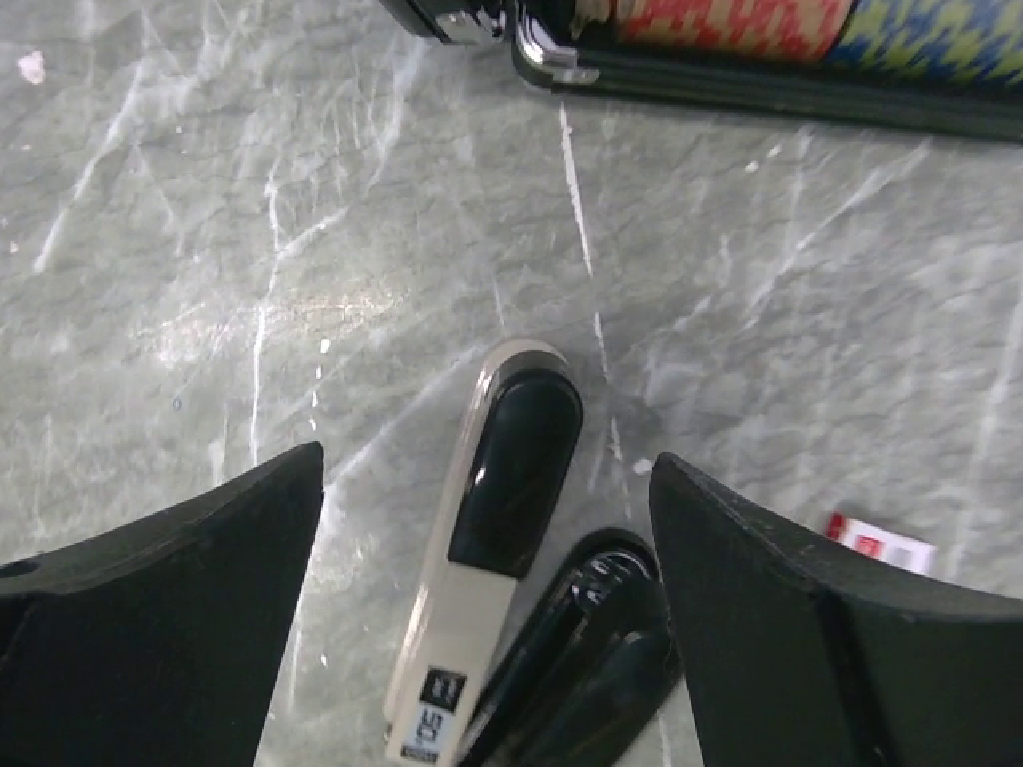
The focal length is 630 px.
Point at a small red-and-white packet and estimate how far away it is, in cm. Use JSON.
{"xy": [903, 552], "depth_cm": 24.2}
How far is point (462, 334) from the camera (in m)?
0.232
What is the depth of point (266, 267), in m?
0.224
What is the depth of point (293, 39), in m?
0.218
